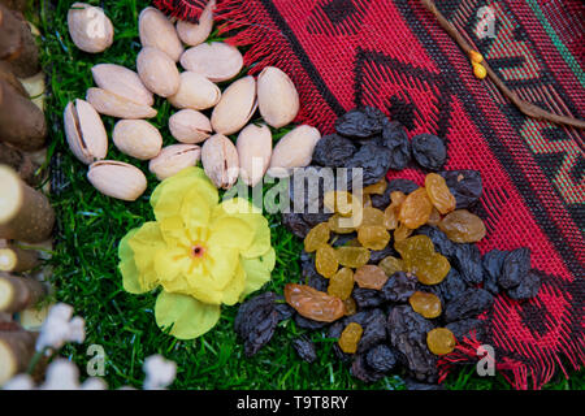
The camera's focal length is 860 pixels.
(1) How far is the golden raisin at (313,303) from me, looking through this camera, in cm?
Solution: 26.5 centimeters
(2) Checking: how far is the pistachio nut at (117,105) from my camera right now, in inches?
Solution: 10.6 inches
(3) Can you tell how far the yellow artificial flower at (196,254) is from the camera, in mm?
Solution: 262 millimeters
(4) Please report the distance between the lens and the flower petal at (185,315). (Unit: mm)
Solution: 266 millimeters
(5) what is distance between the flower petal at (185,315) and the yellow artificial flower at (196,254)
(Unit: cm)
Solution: 2.0 centimeters
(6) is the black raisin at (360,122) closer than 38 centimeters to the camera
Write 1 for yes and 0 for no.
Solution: 1
